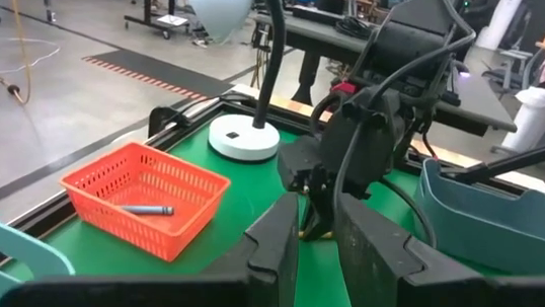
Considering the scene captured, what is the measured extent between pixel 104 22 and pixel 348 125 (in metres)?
4.585

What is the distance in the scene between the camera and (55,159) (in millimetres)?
1775

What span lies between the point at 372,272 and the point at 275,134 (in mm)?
529

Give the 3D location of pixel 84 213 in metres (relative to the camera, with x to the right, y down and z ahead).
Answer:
(-0.204, 0.065, 0.366)

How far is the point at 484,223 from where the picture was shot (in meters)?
0.396

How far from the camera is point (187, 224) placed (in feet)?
1.114

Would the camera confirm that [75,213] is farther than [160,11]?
No

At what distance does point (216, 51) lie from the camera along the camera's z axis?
3.912m

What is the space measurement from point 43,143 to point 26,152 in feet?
0.351

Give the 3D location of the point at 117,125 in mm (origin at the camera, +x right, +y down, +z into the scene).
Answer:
(-1008, -185, 2174)

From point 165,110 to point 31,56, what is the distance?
3.026 meters

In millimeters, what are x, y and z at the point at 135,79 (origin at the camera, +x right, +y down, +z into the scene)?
(-1169, -633, 2846)

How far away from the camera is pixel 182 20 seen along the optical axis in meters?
4.246

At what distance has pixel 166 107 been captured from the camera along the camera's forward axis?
0.581 metres

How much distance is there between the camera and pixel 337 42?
0.919 meters

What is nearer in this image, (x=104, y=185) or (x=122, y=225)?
(x=122, y=225)

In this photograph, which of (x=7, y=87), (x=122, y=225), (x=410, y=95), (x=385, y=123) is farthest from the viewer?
(x=7, y=87)

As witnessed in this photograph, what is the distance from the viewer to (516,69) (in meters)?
3.405

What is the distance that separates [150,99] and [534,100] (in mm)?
3240

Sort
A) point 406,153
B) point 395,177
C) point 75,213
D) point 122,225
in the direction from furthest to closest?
point 406,153 → point 395,177 → point 75,213 → point 122,225

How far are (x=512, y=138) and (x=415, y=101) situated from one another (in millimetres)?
3454

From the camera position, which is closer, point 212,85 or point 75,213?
point 75,213

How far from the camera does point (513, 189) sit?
1.992 ft
